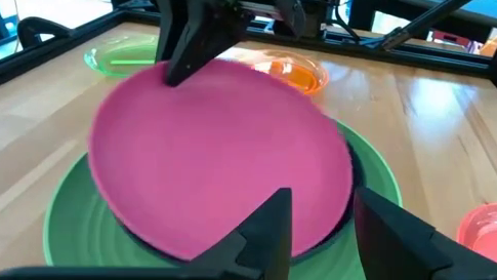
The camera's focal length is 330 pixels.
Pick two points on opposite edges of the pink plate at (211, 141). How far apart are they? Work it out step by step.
Actual span ≈ 18.9 cm
Opposite edges: (90, 164), (349, 154)
Span in the image = √((349 − 90)² + (164 − 154)²) = 259 px
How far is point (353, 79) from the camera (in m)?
0.546
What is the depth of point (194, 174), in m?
0.249
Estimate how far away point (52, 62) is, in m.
0.479
